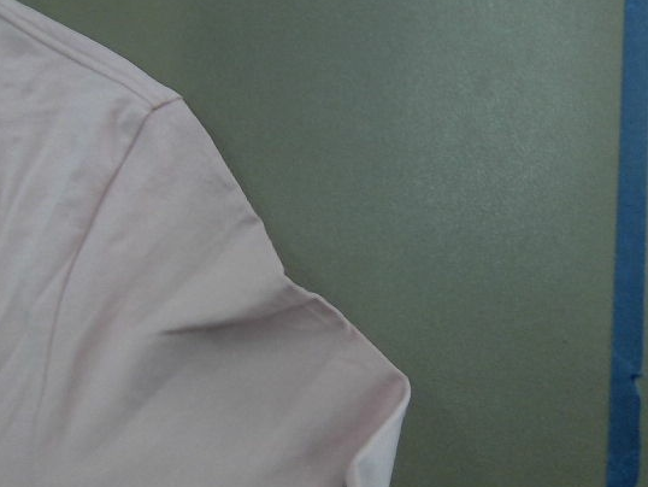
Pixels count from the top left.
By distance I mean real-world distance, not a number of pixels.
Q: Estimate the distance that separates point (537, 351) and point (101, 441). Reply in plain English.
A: Going straight from point (537, 351) to point (101, 441) covers 15.5 centimeters.
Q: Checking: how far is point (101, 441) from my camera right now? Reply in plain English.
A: Measured from the camera, point (101, 441) is 19.5 centimeters away.
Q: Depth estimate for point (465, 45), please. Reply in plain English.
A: The distance between the lens and point (465, 45) is 22.3 centimeters.
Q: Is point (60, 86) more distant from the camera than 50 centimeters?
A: no
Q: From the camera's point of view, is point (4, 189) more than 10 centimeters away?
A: yes
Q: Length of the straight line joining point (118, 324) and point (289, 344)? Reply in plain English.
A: The actual distance between point (118, 324) and point (289, 344) is close to 6.4 centimeters.
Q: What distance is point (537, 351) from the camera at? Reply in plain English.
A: From where the picture was taken, point (537, 351) is about 19.4 centimeters away.
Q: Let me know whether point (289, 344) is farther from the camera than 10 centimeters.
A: yes
